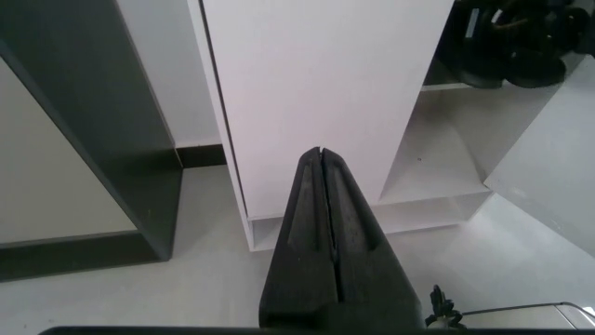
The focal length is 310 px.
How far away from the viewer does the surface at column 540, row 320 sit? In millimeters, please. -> Approximately 536 millimeters
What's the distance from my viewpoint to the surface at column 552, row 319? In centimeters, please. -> Approximately 53.9 centimeters
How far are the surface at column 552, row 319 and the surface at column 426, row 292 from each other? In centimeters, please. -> Approximately 21.4 centimeters
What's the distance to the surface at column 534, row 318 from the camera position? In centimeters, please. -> Approximately 54.1 centimeters
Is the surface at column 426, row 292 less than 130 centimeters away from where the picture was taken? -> Yep
